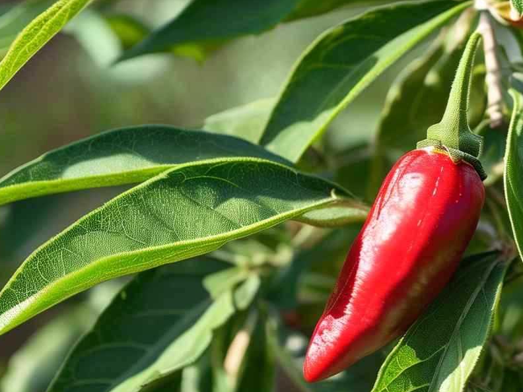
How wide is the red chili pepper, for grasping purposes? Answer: 2.4 centimeters
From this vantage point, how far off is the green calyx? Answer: About 33.5 centimeters.
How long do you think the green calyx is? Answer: About 3.1 centimeters.
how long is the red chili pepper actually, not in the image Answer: 6.3 centimeters or so.
